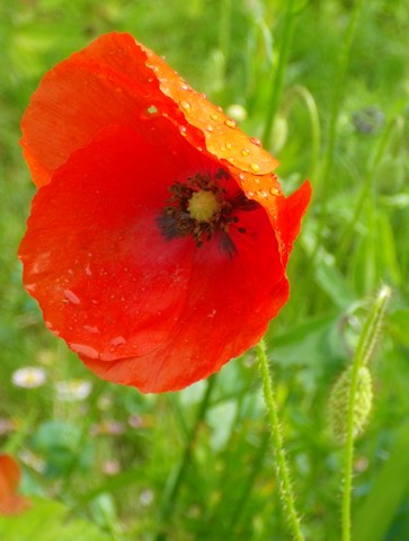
Checking: how far is the dark flower center from my camera right now? Use inches.
10.8 inches
Depth reading at point (101, 131)? Use inches.
10.0 inches
How far is it from point (185, 112) over to the dark flower center at (204, 210)? Use inches.
1.8 inches
Can you tell me whether point (185, 112) or point (399, 367) is closer to the camera?
point (185, 112)
distance from camera to point (87, 287)? Use inches.
10.3 inches
Measure point (87, 287) to point (101, 131), straight line. Use inches.
1.2 inches
